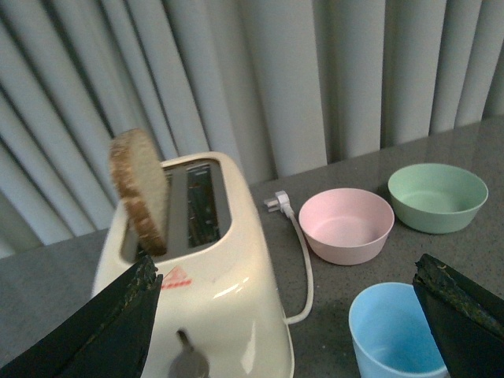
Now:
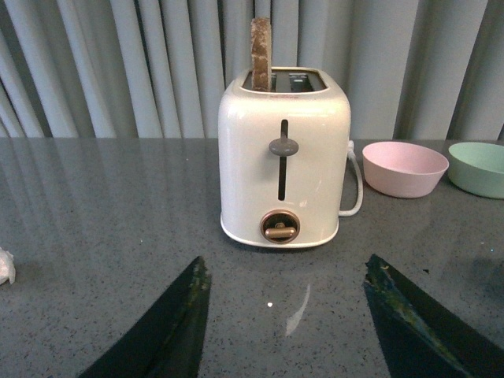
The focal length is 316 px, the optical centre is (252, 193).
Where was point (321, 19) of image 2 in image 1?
[212, 67]
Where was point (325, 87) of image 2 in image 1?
[229, 216]
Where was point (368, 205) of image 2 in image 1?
[321, 288]
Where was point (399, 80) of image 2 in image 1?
[317, 106]
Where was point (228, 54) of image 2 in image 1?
[116, 131]
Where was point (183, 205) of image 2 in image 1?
hidden
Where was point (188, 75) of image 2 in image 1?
[76, 166]
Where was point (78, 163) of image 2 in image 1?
out of view
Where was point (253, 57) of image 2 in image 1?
[125, 203]
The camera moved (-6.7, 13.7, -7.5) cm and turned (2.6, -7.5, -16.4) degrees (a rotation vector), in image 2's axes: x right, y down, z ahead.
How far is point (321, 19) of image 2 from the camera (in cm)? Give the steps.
In image 1: (212, 67)
Lens distortion: small
Without the rotation = (212, 67) rotated by (-2.6, 7.5, 16.4) degrees = (288, 83)
Shift in y = 83 - 19 = 64 px
Pixels from centre = 83 - 193 = -110 px
Depth = (focal length · move down - pixels from centre · move ahead) / shift = (316 · 13.7 - (-110) · (-7.5)) / 64 = (4329.2 - 825) / 64 = 3504.2 / 64 = 54.8 cm
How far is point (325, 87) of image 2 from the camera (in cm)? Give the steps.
In image 1: (229, 216)
Lens distortion: small
Without the rotation = (229, 216) rotated by (-2.6, 7.5, 16.4) degrees = (262, 229)
Shift in y = 229 - 87 = 142 px
Pixels from centre = 229 - 193 = 36 px
Depth = (focal length · move down - pixels from centre · move ahead) / shift = (316 · 13.7 - 36 · (-7.5)) / 142 = (4329.2 - (-270)) / 142 = 4599.2 / 142 = 32.4 cm
